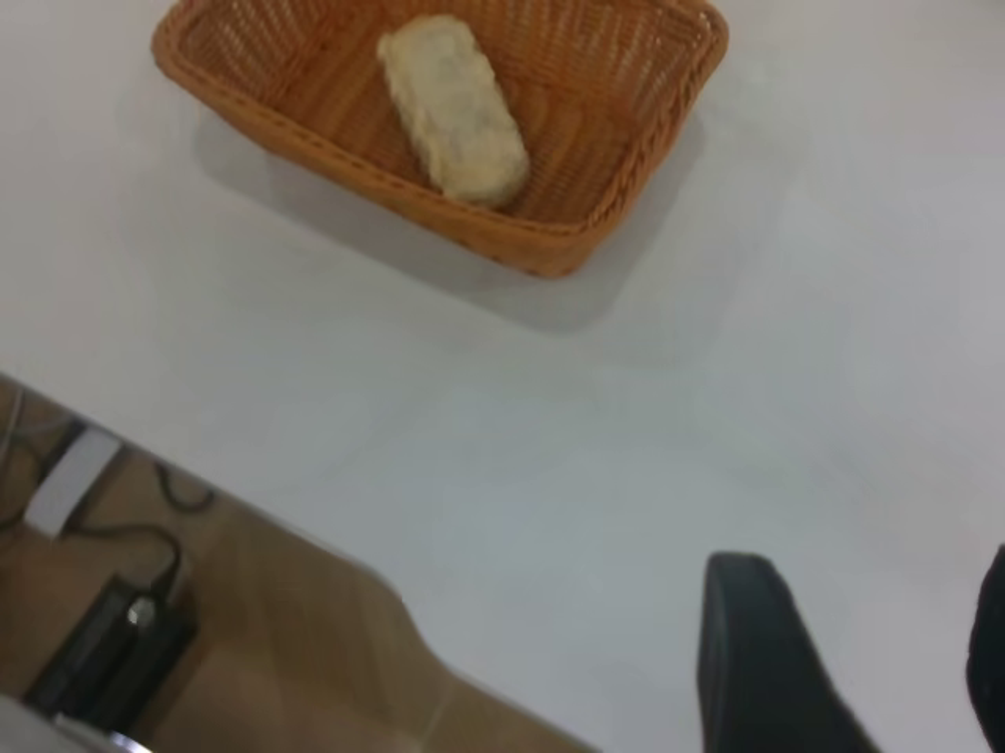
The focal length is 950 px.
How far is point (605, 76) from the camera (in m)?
0.614
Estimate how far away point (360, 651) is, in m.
1.371
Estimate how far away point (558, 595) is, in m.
0.505
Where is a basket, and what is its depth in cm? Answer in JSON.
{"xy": [542, 251], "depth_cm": 50.2}
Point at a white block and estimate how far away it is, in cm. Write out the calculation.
Pixel: (73, 479)
Endpoints: (52, 467), (86, 492)
Apparent size = sqrt((86 - 52)^2 + (492 - 467)^2) = 42 px
True size: about 6.7 cm
Distance from the camera = focal length * true size / apparent size = 950 * 6.7 / 42 = 151.5 cm
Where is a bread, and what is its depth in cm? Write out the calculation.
Pixel: (453, 107)
Endpoints: (407, 134), (501, 92)
Apparent size = sqrt((501 - 407)^2 + (134 - 92)^2) = 103 px
True size: about 6.1 cm
Distance from the camera = focal length * true size / apparent size = 950 * 6.1 / 103 = 56.3 cm
